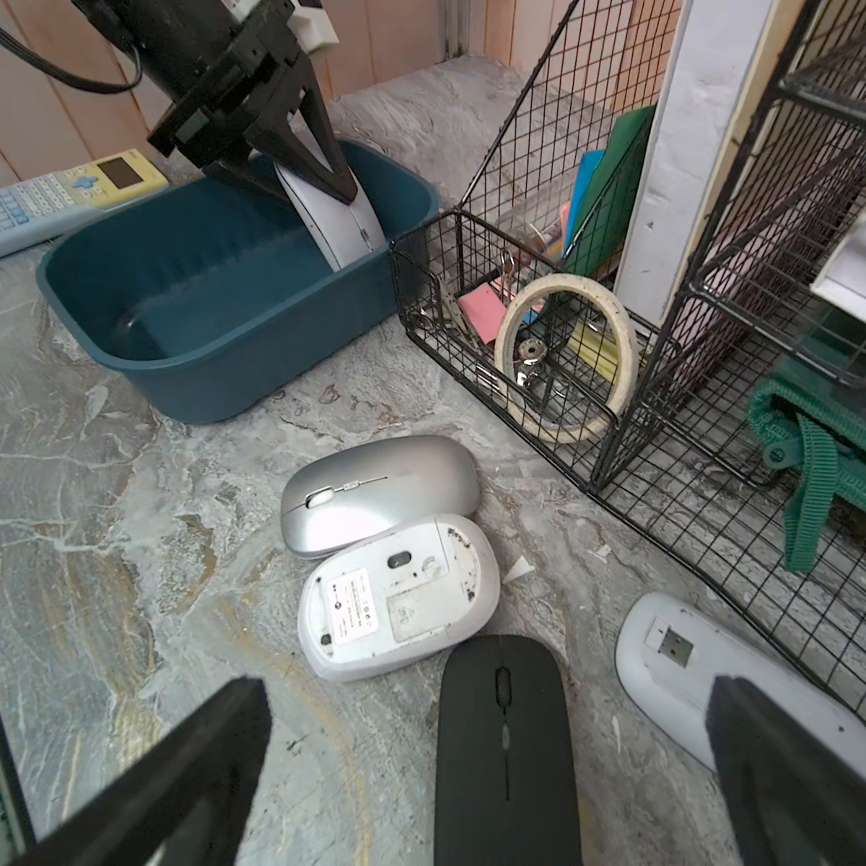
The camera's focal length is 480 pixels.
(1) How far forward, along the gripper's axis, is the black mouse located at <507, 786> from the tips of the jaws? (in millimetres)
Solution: 52 mm
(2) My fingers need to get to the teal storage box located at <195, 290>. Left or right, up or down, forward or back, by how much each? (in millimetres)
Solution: 240 mm to the left, 7 mm up, 324 mm forward
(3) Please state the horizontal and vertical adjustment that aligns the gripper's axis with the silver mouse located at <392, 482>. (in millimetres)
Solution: 59 mm to the left, 59 mm down
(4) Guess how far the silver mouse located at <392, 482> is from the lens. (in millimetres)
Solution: 271 mm
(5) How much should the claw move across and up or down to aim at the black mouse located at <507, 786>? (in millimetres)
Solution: 4 mm to the right, 121 mm down
